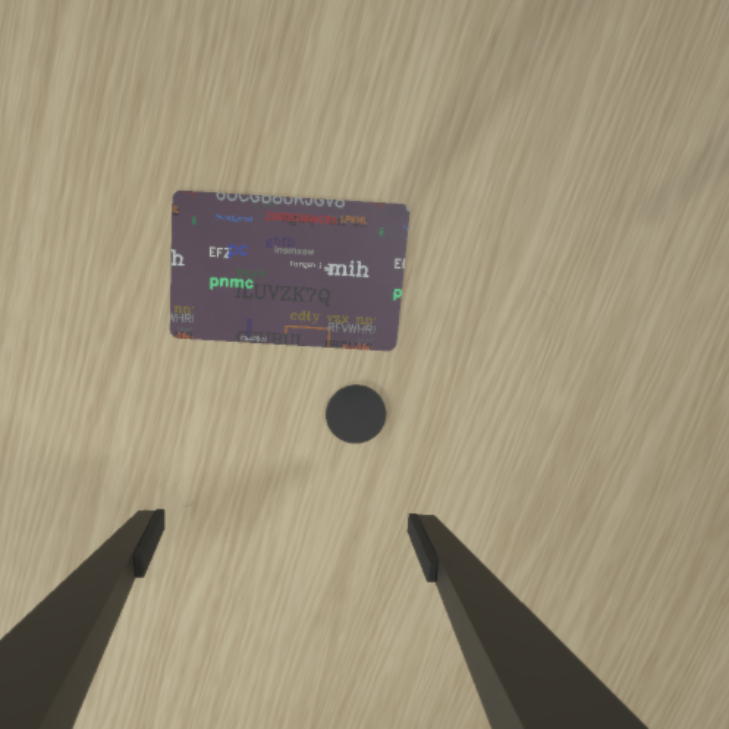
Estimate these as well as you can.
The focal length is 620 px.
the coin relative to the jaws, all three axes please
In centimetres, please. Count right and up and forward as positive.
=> 2.6, 1.0, 7.0
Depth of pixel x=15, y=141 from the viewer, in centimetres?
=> 22.0
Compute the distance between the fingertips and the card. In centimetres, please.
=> 9.7
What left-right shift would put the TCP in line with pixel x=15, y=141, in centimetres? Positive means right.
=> -9.7
